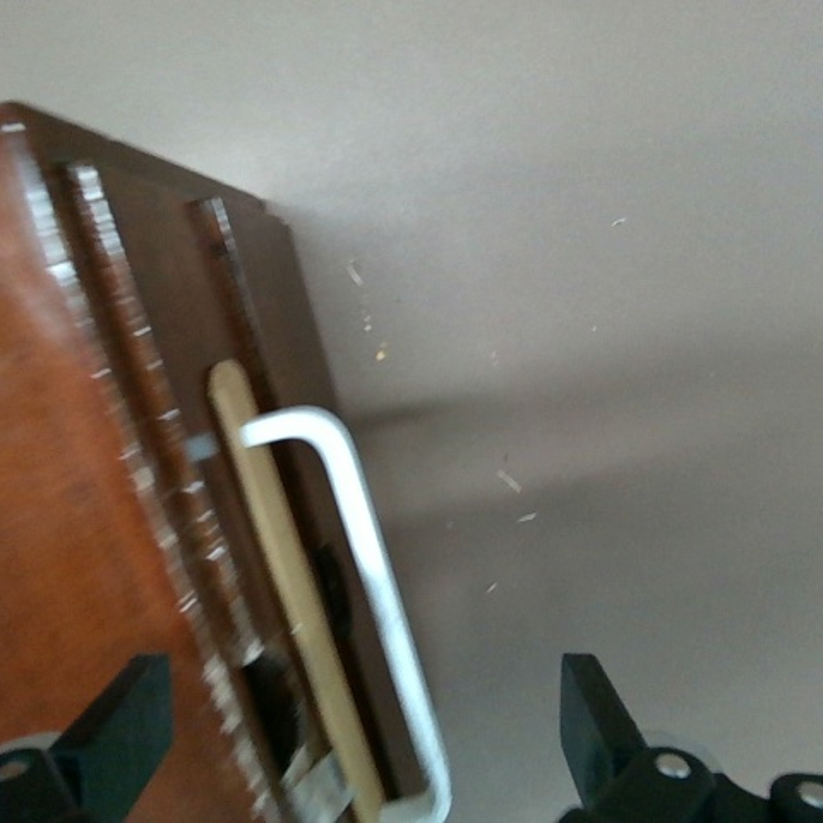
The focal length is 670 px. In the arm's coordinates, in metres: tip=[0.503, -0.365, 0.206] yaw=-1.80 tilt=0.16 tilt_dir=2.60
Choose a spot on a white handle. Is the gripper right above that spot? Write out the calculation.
White handle: pixel (309, 424)
Spot straight below the gripper: (385, 564)
Error right in the image: about -0.024 m
Error up in the image: about 0.048 m
Image right, in the arm's axes = (cos(yaw), sin(yaw)) = (cos(-1.80), sin(-1.80)) = (-0.227, -0.974)
Image up, in the arm's axes = (-sin(yaw), cos(yaw)) = (0.974, -0.227)
Move = error right * image right + error up * image up = -0.024 * (-0.227, -0.974) + 0.048 * (0.974, -0.227) = (0.052, 0.012) m
Target = tip + move = (0.503, -0.365) + (0.052, 0.012) = (0.555, -0.353) m
Length of the move = sqrt(0.052^2 + 0.012^2) = 0.053 m
Lined up (within 0.02 m)? 0.053 >= 0.02, so no
